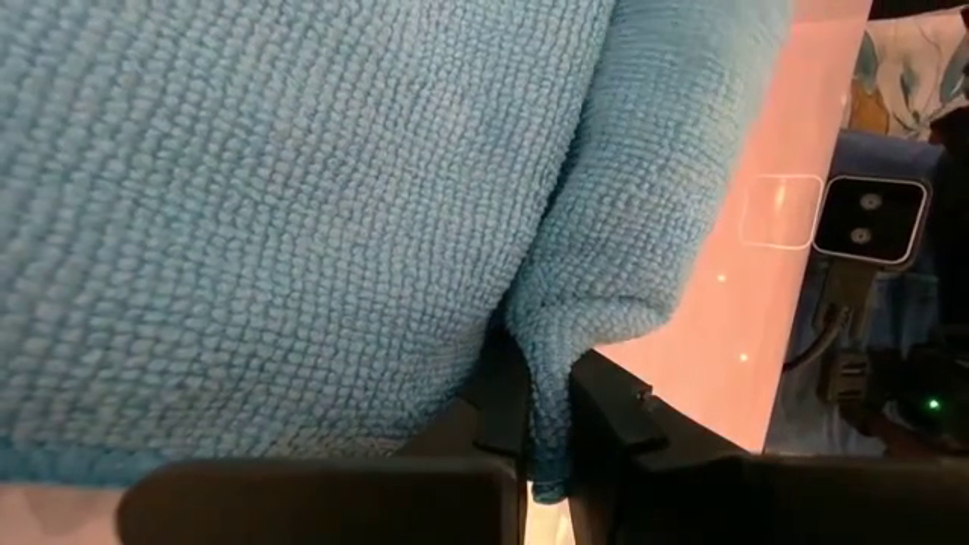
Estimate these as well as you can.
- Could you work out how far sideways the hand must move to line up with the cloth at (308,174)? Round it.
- 4 cm left.
